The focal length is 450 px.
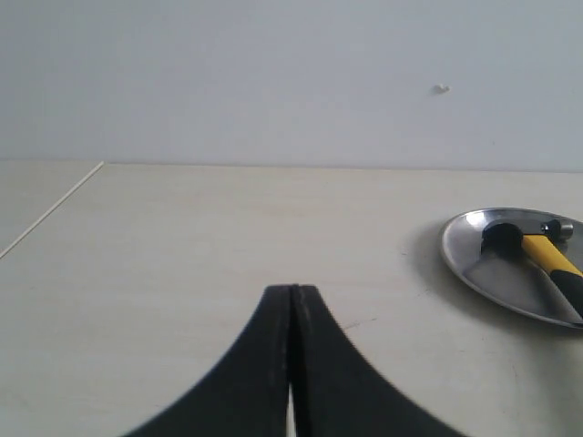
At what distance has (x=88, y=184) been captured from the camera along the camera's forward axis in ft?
2.165

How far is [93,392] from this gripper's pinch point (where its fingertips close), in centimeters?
28.8

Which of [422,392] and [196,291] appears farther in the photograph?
[196,291]

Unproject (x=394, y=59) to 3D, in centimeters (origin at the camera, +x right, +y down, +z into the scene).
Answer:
(14.4, -19.0, 61.7)

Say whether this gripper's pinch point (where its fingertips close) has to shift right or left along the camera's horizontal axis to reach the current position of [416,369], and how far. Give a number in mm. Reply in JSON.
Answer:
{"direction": "right", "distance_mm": 98}

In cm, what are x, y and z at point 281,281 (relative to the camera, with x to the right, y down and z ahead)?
(-0.8, 8.5, 45.4)

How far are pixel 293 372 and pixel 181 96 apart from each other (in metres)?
0.616

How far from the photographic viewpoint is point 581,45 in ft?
1.946

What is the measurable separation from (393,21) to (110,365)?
1.694ft

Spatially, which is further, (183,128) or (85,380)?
(183,128)

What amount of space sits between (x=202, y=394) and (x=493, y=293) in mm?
420

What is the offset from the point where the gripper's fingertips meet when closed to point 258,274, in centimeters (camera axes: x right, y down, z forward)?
(-3.5, 4.7, 34.5)

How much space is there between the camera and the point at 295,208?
589 mm

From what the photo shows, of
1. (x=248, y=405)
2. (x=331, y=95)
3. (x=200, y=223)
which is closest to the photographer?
(x=248, y=405)

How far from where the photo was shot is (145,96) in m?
0.667

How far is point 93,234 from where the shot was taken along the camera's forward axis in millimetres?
538

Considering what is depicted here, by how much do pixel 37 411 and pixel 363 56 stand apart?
534mm

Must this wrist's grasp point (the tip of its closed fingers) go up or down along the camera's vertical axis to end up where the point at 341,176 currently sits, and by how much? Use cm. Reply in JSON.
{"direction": "up", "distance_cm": 6.5}

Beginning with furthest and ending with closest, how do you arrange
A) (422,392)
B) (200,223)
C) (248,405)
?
1. (200,223)
2. (422,392)
3. (248,405)

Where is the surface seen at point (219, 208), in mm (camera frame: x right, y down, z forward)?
(-94, 13, 591)

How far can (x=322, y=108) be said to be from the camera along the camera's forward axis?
658 mm

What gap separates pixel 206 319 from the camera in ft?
1.335

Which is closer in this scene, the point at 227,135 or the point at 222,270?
the point at 222,270

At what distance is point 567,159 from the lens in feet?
2.201

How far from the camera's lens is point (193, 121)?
2.235 feet

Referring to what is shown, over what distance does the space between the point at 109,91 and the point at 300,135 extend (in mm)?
289

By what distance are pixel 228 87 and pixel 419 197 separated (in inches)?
12.31
